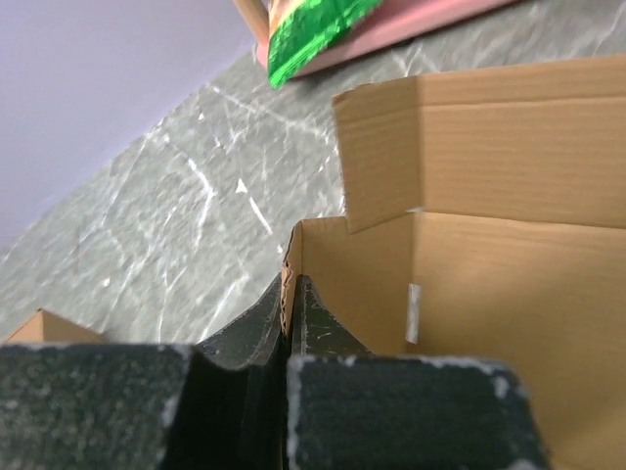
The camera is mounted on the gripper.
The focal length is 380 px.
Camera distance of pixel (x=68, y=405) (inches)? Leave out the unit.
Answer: 1.2
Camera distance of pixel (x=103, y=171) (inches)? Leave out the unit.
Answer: 22.9
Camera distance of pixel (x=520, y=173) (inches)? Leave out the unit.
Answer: 6.8
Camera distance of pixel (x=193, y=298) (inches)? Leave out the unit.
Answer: 12.9
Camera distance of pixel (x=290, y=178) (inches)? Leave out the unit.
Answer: 14.1
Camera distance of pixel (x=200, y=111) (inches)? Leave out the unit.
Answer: 21.1
